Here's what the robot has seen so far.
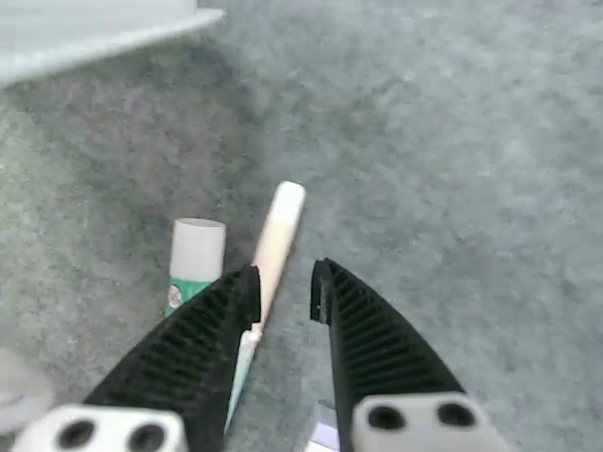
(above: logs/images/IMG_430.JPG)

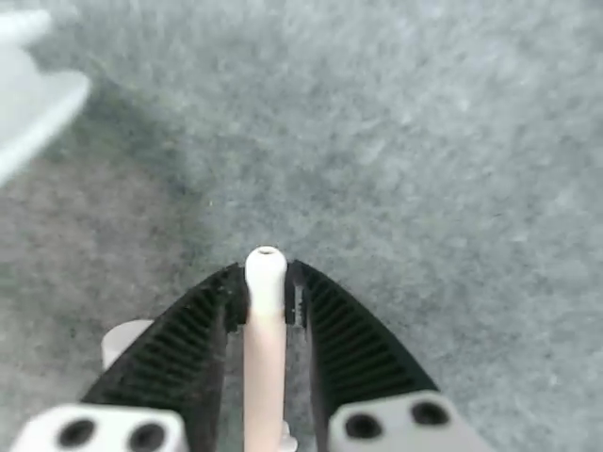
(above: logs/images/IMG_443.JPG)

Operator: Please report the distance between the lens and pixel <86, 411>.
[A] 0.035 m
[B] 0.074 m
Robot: B
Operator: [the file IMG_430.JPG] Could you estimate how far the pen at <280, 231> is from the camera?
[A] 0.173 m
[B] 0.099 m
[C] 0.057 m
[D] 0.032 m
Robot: A
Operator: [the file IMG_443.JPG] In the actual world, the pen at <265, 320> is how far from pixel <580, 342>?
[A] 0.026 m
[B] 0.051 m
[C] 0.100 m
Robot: C
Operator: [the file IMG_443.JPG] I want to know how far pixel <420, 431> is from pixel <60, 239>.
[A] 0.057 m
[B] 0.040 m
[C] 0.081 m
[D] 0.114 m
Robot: D
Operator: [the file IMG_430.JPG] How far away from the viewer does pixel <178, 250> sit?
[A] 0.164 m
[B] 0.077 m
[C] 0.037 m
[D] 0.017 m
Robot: A
